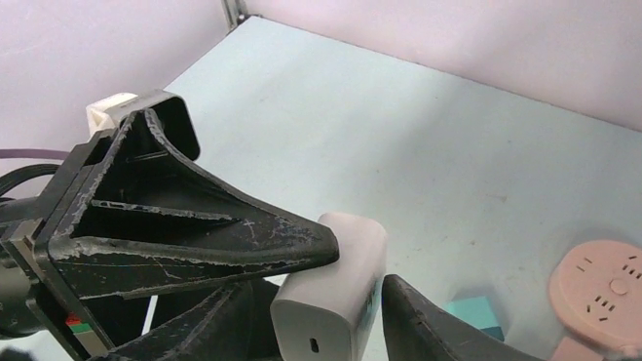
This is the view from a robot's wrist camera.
Starting from the centre of the picture, which direction leads away from the pink round socket, right or left?
=> Left.
Suppose both were swapped for identical balls at the same spots. Which ball would appear tinier, the pink round socket or the white plug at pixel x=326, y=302?
=> The pink round socket.
Lowering the maximum range of a depth filter until one of the pink round socket or the white plug is dropped, which goes first?
=> The pink round socket.
Which one, the pink round socket or the white plug, is not the rightmost of the two?
=> The white plug.
